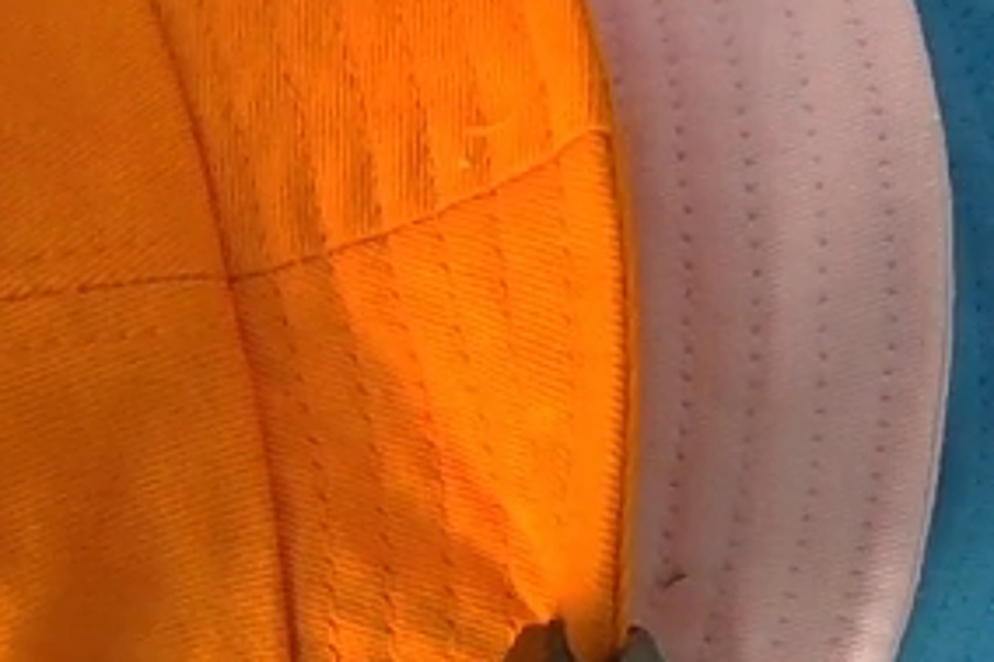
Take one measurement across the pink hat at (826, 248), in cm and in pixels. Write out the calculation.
True span ≈ 3.2 cm
Edge pixels: (641, 279), (948, 229)
Apparent span = √((948 - 641)² + (279 - 229)²) = 311 px
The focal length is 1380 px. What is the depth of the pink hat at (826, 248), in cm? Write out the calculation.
Distance from the camera = focal length · true span / apparent span = 1380 · 3.2 / 311 = 14.2 cm
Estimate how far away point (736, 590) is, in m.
0.140
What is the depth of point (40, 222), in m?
0.125
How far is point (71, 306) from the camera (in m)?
0.125
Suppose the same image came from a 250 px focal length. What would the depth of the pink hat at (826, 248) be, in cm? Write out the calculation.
Distance from the camera = focal length · true span / apparent span = 250 · 3.2 / 311 = 2.6 cm
